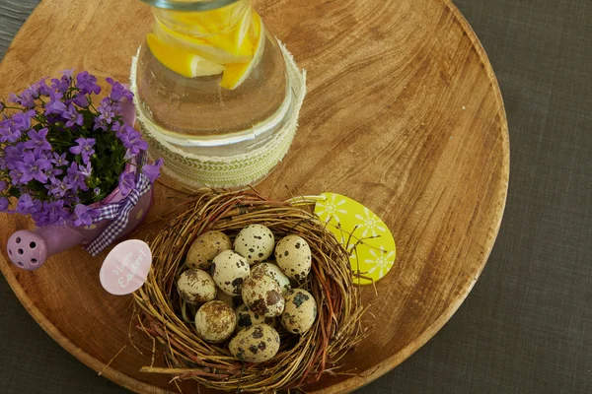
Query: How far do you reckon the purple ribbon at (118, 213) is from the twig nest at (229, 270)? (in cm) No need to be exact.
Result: I'd say 8 centimeters.
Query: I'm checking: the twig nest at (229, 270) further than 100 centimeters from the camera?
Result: No
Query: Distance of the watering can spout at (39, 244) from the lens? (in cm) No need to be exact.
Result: Close to 59 centimeters.
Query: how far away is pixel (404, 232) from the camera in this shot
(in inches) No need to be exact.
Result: Approximately 27 inches.
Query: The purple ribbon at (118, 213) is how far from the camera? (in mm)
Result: Close to 598 millimeters.
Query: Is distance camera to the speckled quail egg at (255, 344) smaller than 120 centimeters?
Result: Yes
